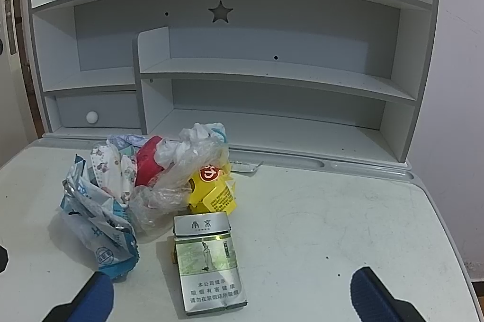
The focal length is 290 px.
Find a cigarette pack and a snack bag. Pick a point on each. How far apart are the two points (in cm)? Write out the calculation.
Cigarette pack: pixel (210, 267), depth: about 26.7 cm
Snack bag: pixel (99, 220), depth: about 26.3 cm
Gap in the image plane: about 11.8 cm
Depth gap = 26.7 - 26.3 = 0.4 cm
Total distance = sqrt(gap in the image plane^2 + depth gap^2) = sqrt(11.8^2 + 0.4^2) = 11.8 cm
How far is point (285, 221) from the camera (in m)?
0.343
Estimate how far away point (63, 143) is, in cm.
51.0
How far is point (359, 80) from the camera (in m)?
0.456
